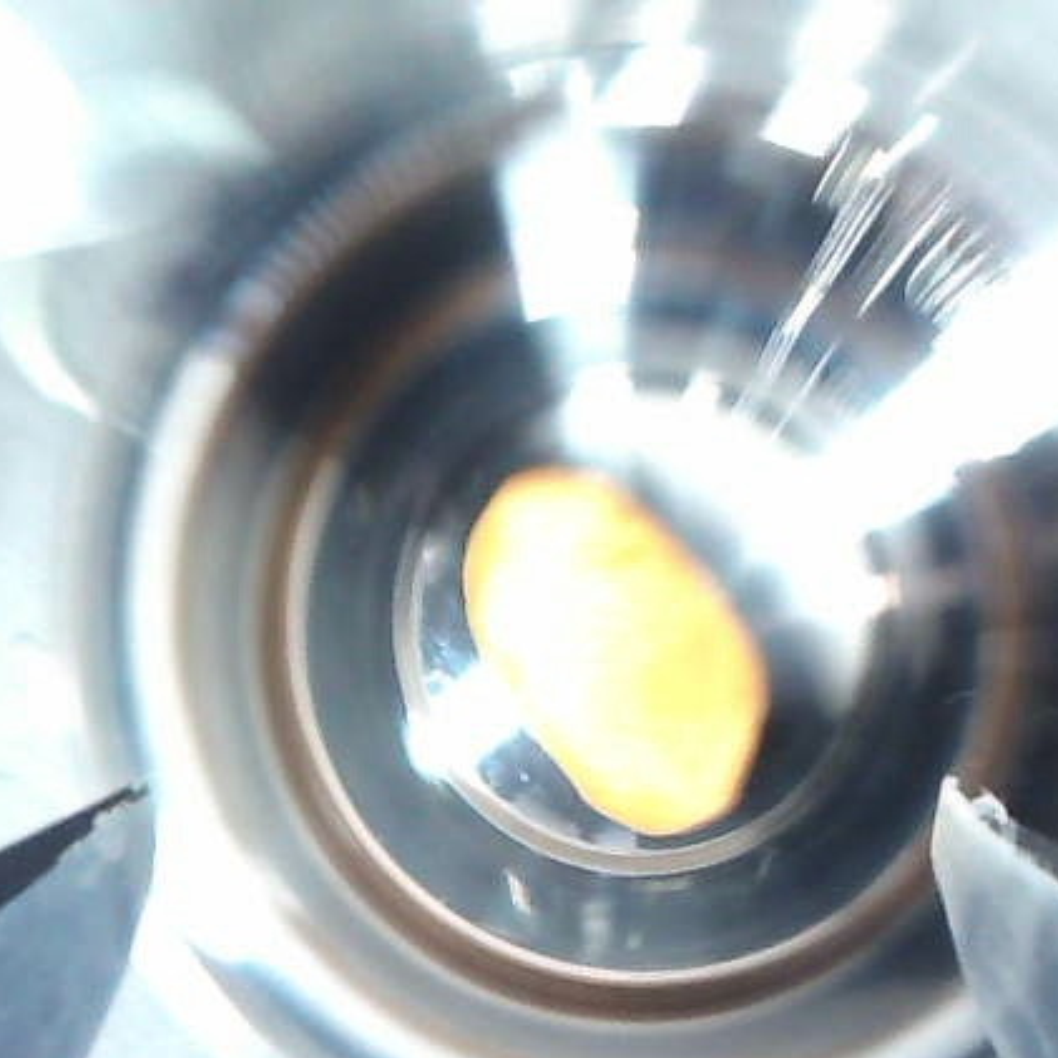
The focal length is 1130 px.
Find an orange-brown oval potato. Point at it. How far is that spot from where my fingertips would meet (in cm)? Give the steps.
Where the fingertips would meet: pixel (569, 817), depth ≈ 13.4 cm
Orange-brown oval potato: pixel (627, 654), depth ≈ 26.9 cm
Forward = object depth - fingertip depth = 26.9 - 13.4 = 13.5 cm
Right of the fingertips ≈ 1.4 cm
Down from the fingertips ≈ -1.3 cm
Total distance = √(forward² + right² + down²) = √(13.5² + 1.4² + (-1.3)²) = 13.6 cm
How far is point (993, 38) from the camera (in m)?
0.360
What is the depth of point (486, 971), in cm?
29.9
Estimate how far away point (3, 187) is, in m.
0.362
